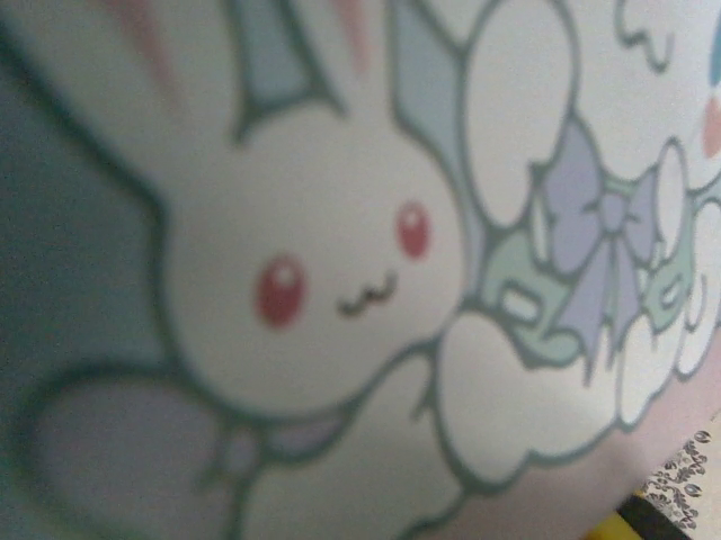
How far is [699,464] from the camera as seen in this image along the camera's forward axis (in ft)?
1.580

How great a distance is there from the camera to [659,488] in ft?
1.623
